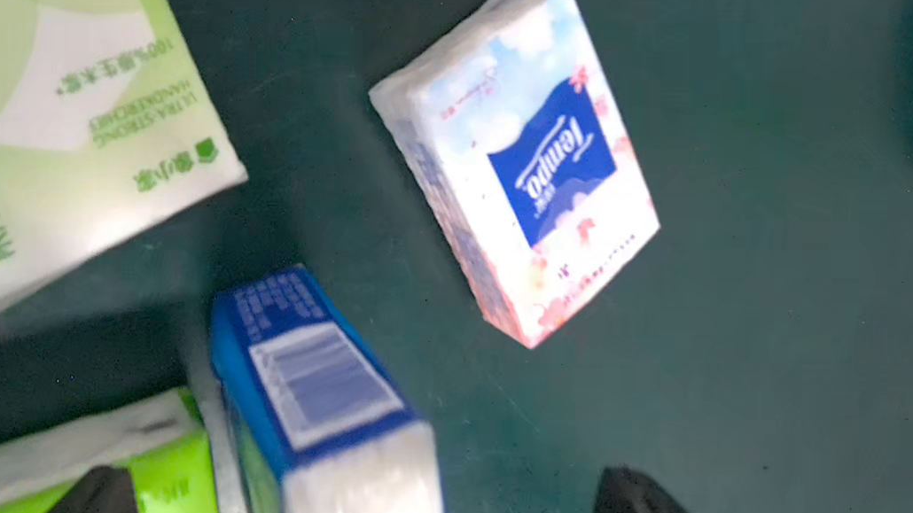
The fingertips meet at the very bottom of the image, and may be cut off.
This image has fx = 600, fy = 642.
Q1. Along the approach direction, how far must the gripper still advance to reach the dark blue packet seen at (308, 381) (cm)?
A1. 1.2 centimetres forward.

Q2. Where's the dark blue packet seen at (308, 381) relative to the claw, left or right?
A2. Left, judging by the image.

